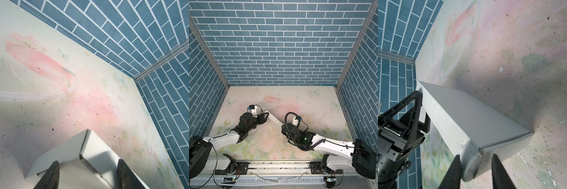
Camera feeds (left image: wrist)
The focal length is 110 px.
**gripper to the paper box @ column 71, row 155: go left or go right?**
I'm going with left.

**Seen from my wrist camera, is the paper box @ column 71, row 155 above or below my line, and how far?**
About 1.2 cm up.

**Can you tell how far the paper box @ column 71, row 155 is from the camera?**
It's about 8.8 cm away.

